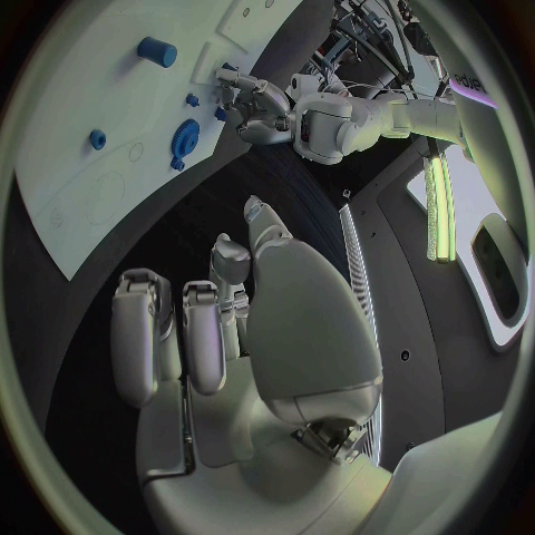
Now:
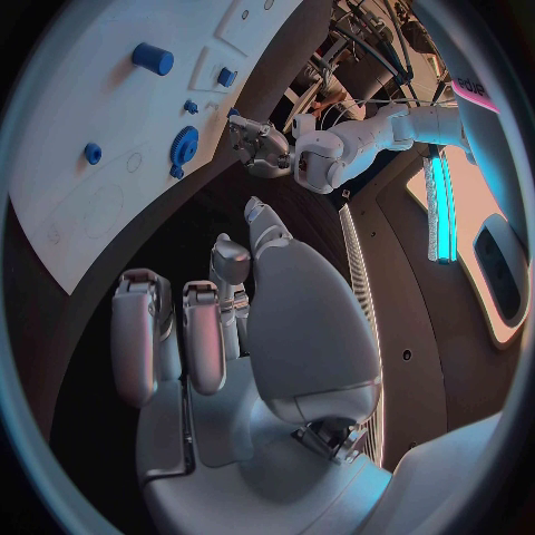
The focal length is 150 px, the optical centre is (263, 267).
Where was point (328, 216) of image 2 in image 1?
[328, 216]
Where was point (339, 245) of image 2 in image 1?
[339, 246]
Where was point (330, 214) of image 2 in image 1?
[330, 214]
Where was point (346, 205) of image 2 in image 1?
[346, 205]
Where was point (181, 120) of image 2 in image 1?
[182, 113]
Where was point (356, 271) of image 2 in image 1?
[355, 272]
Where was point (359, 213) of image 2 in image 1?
[359, 213]
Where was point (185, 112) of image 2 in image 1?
[187, 105]
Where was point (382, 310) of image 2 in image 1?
[382, 310]
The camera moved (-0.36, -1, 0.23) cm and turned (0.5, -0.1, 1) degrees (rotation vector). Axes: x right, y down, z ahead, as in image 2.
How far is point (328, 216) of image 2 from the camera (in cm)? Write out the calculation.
Same point in image 1: (328, 216)
Lens distortion: too large to triangulate
Estimated depth ~ 211.5 cm
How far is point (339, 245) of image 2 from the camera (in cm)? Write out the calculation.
Same point in image 1: (339, 246)
Lens distortion: too large to triangulate
Estimated depth ~ 200.6 cm
